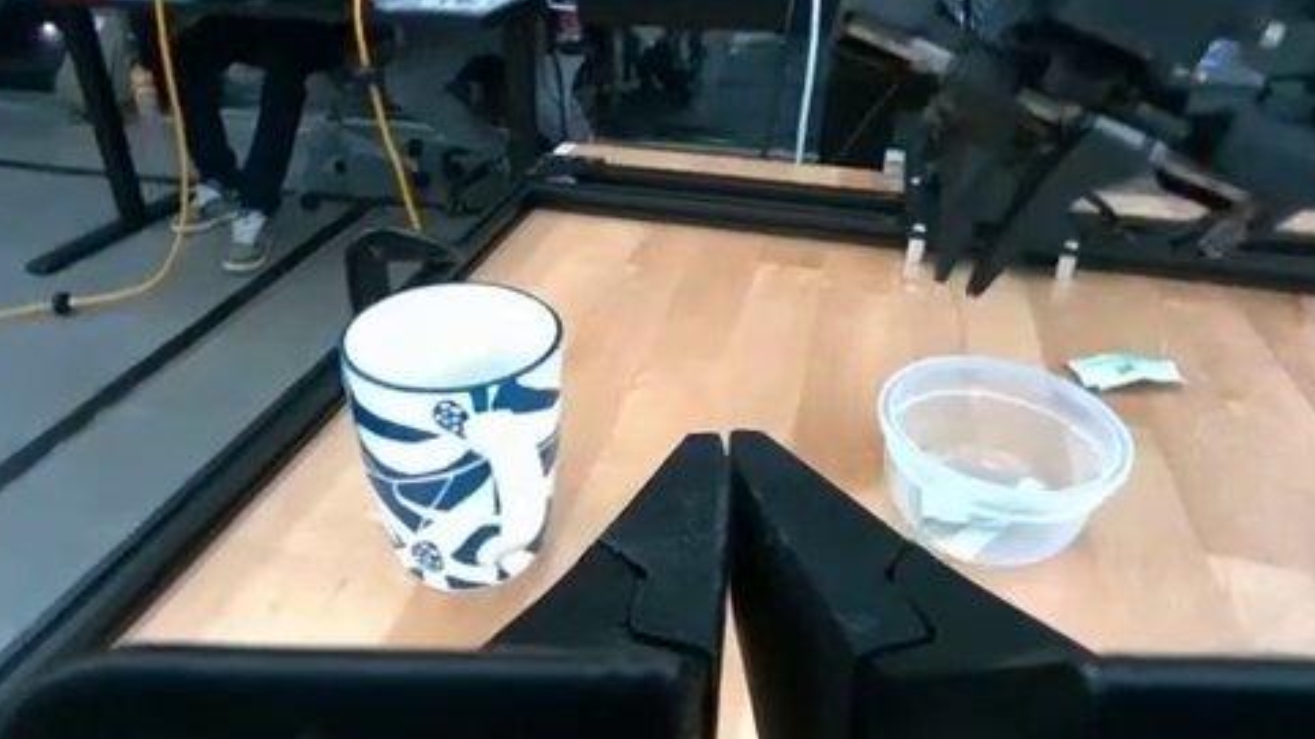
[request] Give me the depth of the blue-and-white mug. [centimeters]
[reply] 36.1
[request] Okay, and how long is the blue-and-white mug? [centimeters]
[reply] 12.7
[request] To grasp the blue-and-white mug, what opening width is needed? [centimeters]
[reply] 7.5
